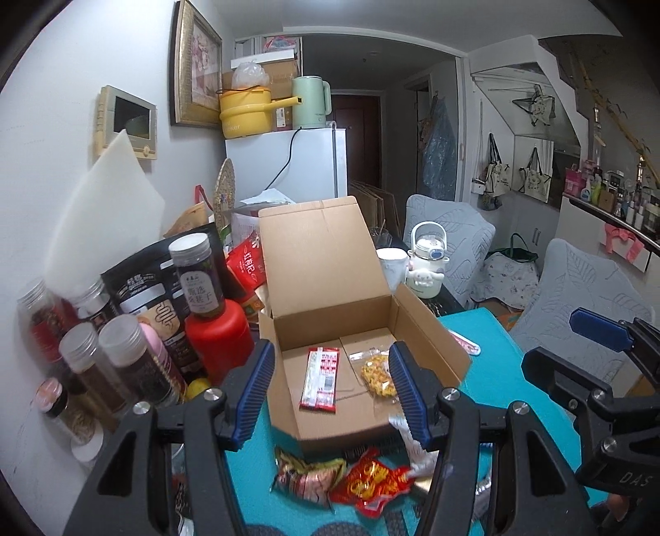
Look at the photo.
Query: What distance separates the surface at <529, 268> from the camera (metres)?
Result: 1.441 m.
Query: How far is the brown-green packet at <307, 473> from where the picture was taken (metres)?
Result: 0.236 m.
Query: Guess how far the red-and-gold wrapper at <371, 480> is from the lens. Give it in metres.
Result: 0.237 m.
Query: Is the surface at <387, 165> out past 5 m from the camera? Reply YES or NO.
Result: NO.
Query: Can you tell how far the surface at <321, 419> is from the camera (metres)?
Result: 0.351 m.
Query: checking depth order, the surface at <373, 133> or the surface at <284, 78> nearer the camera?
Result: The surface at <284, 78>.
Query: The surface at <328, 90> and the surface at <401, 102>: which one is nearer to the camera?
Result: The surface at <328, 90>.
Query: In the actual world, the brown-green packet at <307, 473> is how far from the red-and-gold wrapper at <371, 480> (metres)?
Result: 0.080 m.
